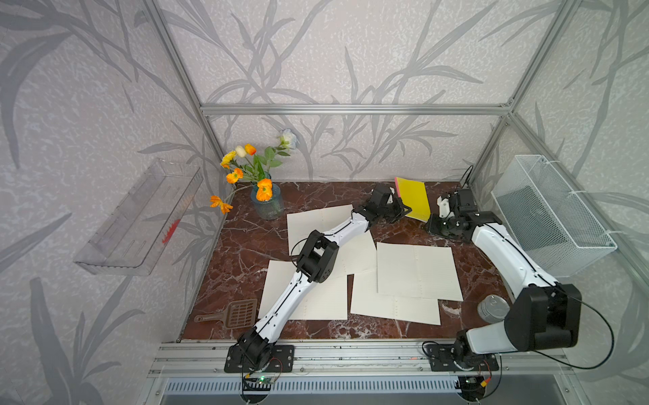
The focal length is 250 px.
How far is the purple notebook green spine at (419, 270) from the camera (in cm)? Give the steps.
Opposite edges: (419, 244), (419, 297)
True span ≈ 20.8 cm
Span in pixels = 297 - 244 = 53 px
Distance = focal length * true span / span in pixels = 250 * 20.8 / 53 = 98.1 cm
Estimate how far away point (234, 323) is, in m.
0.82
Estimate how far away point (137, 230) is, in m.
0.70
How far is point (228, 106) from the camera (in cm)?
95.8
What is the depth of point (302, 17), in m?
0.76
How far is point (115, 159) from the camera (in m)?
0.63
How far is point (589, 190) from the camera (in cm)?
68.6
